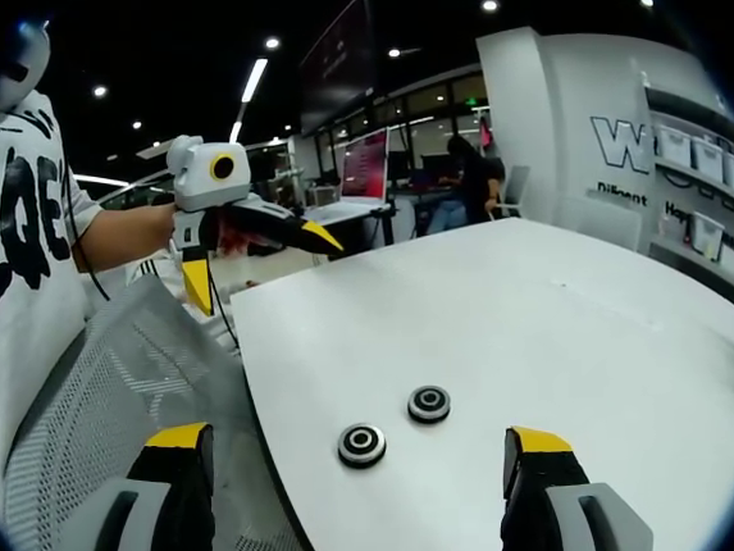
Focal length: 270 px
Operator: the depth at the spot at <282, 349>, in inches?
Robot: About 14.8 inches from the camera.
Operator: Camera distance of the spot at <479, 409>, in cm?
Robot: Its depth is about 24.1 centimetres.
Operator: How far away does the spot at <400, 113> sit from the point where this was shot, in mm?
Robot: 3592 millimetres or so.
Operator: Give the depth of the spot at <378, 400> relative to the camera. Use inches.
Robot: The camera is 10.7 inches from the spot at <378, 400>.
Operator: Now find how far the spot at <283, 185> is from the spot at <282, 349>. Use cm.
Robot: I get 409.8 centimetres.
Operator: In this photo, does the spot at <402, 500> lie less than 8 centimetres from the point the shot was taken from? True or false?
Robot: false
